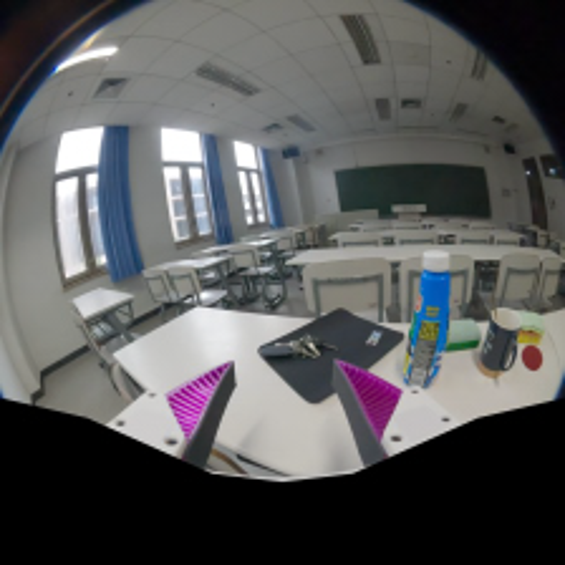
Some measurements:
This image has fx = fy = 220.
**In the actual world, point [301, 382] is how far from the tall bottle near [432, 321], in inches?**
9.5 inches

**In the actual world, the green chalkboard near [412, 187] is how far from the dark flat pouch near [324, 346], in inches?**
258.5 inches

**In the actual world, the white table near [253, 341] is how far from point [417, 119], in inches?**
257.0 inches

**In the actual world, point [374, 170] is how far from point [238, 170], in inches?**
151.9 inches

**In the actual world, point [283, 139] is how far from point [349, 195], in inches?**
98.6 inches

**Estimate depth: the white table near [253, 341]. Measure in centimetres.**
53.9 centimetres

